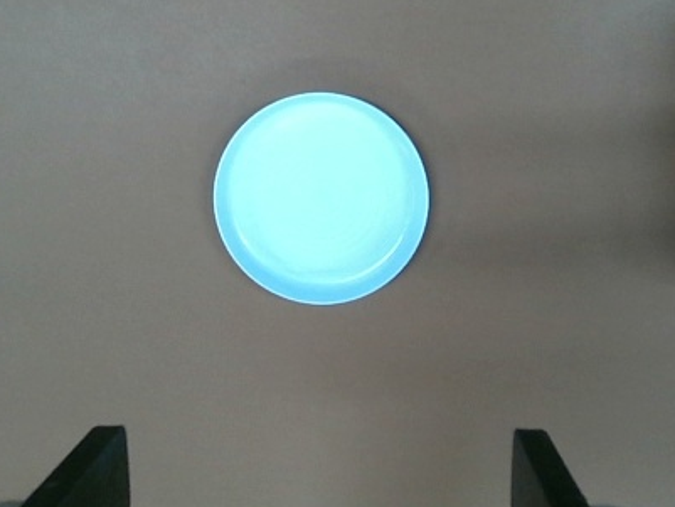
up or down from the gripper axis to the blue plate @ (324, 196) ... up
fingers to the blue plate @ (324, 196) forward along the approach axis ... 42.0 centimetres
